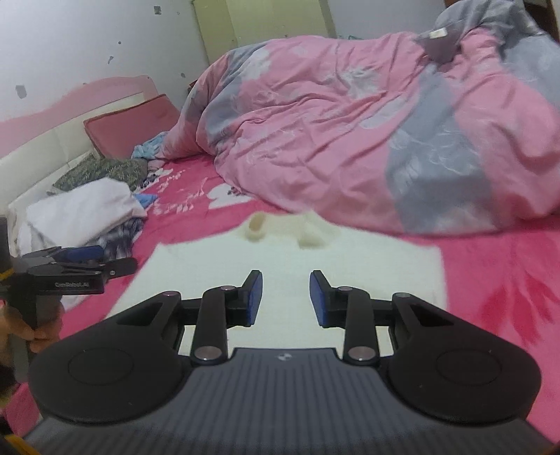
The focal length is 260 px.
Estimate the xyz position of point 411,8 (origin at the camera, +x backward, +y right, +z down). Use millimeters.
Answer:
(-1424, 1028, -1681)

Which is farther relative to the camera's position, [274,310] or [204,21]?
[204,21]

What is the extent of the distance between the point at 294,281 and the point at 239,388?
28.0cm

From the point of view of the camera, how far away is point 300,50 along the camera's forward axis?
634 mm

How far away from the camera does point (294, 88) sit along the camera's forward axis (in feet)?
2.097

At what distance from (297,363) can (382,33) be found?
235.9 centimetres

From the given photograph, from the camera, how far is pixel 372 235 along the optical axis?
337mm

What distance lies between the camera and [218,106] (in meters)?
0.746

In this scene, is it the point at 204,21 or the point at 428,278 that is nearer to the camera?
the point at 428,278

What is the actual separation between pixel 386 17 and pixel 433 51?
1.760 m

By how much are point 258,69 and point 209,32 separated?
1663mm

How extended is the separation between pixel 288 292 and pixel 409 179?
22.1 centimetres

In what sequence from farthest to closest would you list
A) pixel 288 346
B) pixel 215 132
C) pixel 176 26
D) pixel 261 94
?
1. pixel 176 26
2. pixel 215 132
3. pixel 261 94
4. pixel 288 346

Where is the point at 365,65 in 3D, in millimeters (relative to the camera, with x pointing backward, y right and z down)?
(-551, 201, -374)

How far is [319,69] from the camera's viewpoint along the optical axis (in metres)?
0.611

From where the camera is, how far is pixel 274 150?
0.556m

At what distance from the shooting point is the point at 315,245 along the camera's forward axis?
0.361 m

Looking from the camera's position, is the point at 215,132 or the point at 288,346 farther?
the point at 215,132

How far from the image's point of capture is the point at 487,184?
0.855 feet

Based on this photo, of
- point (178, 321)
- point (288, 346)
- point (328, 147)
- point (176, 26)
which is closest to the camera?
point (178, 321)

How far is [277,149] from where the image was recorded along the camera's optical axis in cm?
55.1

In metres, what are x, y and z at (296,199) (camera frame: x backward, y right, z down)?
(-0.465, 0.021, -0.030)

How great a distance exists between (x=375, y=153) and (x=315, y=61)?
1.279 feet
